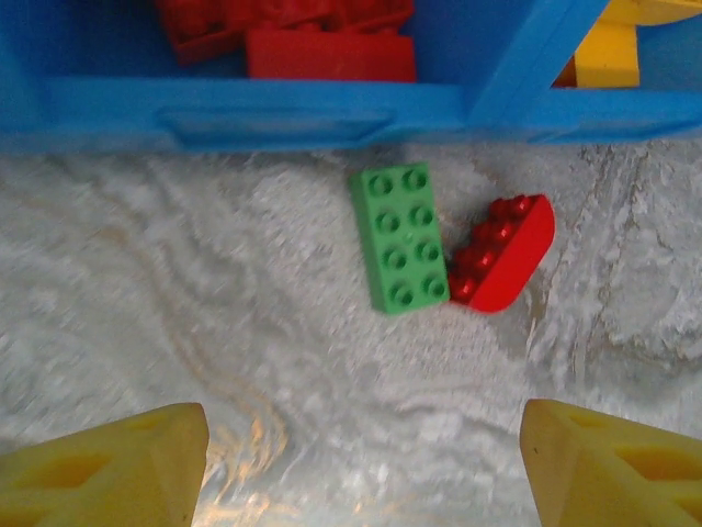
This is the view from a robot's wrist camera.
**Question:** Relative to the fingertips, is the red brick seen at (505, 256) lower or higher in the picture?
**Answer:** higher

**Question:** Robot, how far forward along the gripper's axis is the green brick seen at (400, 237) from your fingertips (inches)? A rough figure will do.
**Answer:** 4 in

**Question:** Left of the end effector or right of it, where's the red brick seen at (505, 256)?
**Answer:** right

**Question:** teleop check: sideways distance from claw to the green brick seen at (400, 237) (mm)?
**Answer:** right 17 mm

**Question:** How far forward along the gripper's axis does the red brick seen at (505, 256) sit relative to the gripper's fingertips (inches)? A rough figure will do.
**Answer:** 4 in

